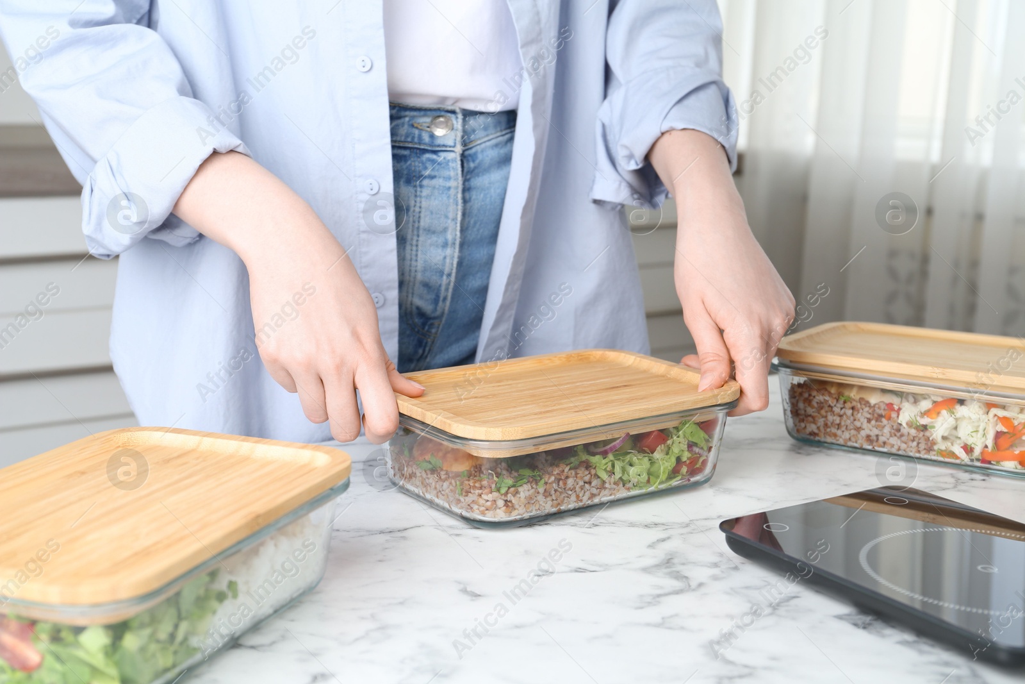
The range from the camera to the glass food container at x=557, y=433 is 78.4 centimeters.
The object referred to as the glass food container at x=557, y=433 is roughly 21.7 centimeters long.
From one end to the other, the wooden lid at x=556, y=395 is roughly 21.8 centimeters.
